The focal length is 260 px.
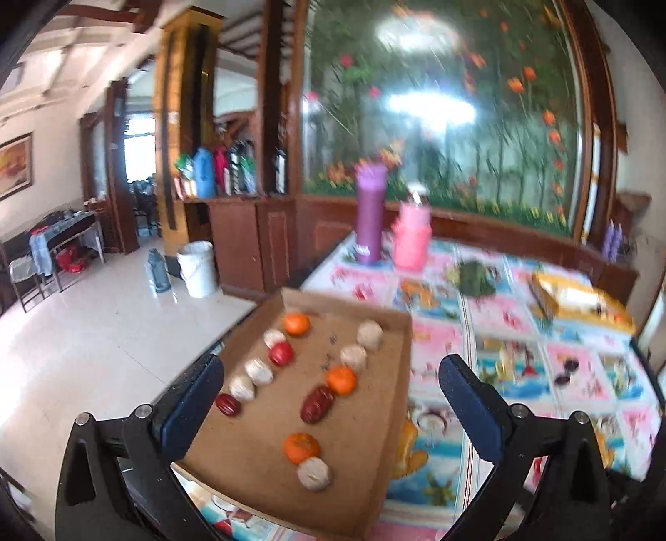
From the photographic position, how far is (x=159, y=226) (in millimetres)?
3480

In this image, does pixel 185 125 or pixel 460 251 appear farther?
pixel 185 125

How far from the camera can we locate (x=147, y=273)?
85.75 inches

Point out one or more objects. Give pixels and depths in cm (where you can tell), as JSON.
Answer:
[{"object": "shallow cardboard tray", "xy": [398, 387]}, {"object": "red fruit", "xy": [281, 353], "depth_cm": 29.2}, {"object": "white bucket", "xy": [197, 268], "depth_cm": 172.5}]

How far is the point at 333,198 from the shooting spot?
144.9 cm

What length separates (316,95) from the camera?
4.096 feet

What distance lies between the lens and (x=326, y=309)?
38.9 centimetres

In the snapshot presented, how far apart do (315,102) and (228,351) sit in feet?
4.996

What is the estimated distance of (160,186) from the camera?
5.770 ft

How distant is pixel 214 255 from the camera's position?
1836 millimetres

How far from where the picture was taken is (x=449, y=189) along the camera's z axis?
1.277 metres

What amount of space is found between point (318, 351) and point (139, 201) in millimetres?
4471

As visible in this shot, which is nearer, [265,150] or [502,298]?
[502,298]

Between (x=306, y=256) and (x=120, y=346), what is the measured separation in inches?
57.46

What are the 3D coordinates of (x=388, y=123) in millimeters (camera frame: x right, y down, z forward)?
(315, -872, 1207)

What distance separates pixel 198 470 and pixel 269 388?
0.128 meters

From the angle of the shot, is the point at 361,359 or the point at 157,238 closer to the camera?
the point at 361,359

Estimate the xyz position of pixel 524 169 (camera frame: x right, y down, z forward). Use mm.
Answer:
(1106, -632, 1056)
